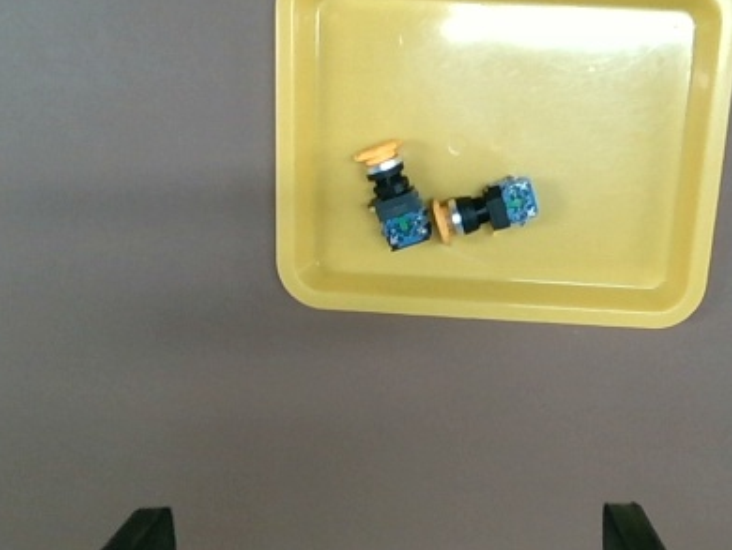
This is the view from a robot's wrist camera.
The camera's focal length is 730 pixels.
Give the depth of pixel (535, 361) relative to the camera. Report lengths in cm. A rough figure will do. 59 cm
How much more distant from the viewpoint is pixel (61, 472) than pixel (314, 233), in cm? A rough figure will do. 10 cm
Tell me if pixel (421, 113) is nearer to the camera than 20 cm. no
What's the as-the-crow-flies distance from pixel (535, 361) to pixel (541, 468), in cm? A rough figure will do. 10 cm
